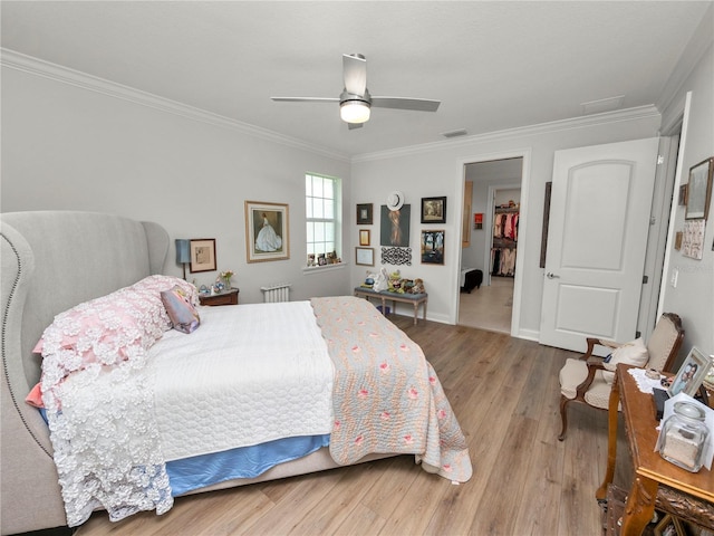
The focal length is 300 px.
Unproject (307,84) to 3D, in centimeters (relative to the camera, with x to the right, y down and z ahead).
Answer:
(-41, -151, 246)

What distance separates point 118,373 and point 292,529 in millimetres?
1109

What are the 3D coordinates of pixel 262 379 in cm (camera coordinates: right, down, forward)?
(-48, 57, 153)

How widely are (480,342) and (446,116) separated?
2642mm

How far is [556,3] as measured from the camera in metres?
1.58

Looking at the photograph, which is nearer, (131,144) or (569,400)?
(569,400)

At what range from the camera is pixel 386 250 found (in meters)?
4.88

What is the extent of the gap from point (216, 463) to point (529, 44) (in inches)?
120

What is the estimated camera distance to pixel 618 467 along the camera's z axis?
1.79 m

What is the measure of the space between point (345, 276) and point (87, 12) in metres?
4.08

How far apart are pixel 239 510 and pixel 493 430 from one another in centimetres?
168

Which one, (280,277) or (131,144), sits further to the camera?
(280,277)

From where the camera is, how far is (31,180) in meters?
2.16

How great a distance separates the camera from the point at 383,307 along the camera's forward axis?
455 cm

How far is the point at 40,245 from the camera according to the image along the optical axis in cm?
151

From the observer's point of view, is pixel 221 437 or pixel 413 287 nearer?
pixel 221 437

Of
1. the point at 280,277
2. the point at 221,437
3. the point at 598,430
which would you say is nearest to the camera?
the point at 221,437

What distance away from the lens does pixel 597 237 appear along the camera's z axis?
10.2 feet

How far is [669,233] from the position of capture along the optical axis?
219 cm

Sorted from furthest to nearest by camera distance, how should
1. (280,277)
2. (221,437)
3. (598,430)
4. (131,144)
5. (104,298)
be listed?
(280,277) > (131,144) > (598,430) > (104,298) > (221,437)

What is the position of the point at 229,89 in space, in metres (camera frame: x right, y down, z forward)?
(-1.10, -1.54, 2.60)

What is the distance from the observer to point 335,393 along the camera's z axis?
5.17 feet

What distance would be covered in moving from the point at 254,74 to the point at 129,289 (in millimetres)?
1827
